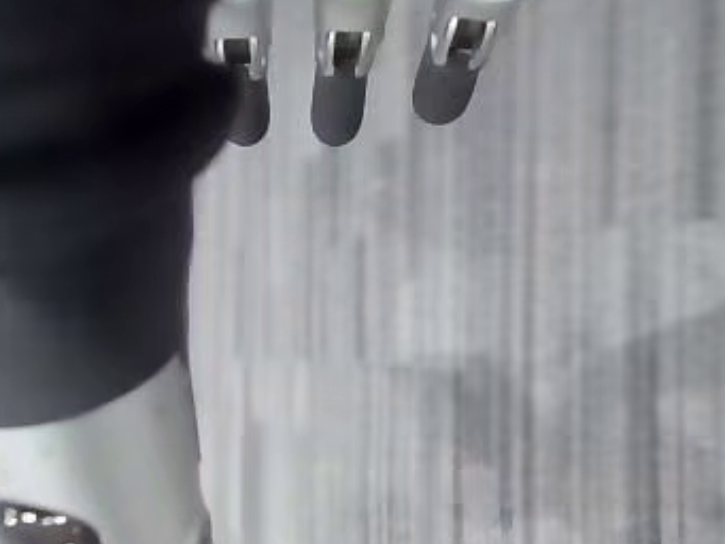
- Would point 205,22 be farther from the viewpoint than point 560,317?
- Nope.
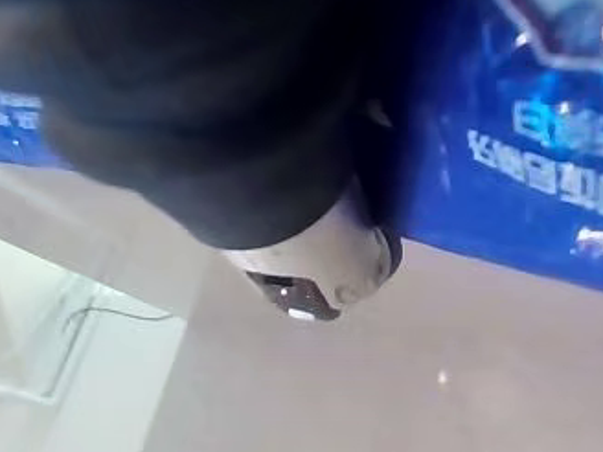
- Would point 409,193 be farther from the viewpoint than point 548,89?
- Yep.
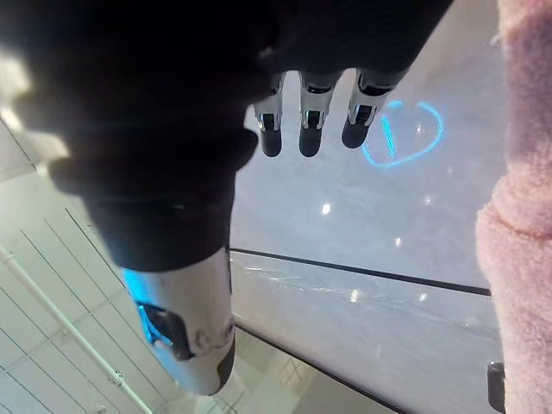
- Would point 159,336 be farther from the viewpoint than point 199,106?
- Yep.
